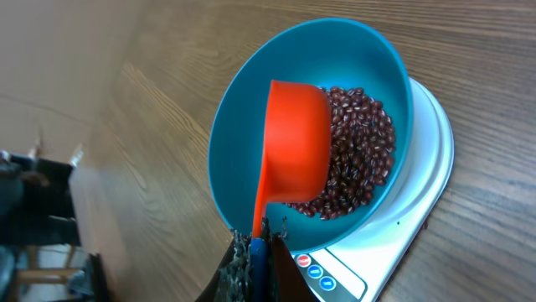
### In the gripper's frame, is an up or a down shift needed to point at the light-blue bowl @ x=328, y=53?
The gripper should go up.

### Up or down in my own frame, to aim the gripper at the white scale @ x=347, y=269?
It's down in the gripper's frame.

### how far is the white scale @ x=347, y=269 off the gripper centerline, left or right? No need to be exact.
Roughly 7 centimeters right.

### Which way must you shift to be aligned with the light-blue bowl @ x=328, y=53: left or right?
Right, no doubt.

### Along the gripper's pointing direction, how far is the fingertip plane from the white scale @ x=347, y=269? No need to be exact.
About 9 centimeters.

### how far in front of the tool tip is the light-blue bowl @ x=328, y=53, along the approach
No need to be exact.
16 centimeters along the approach axis.

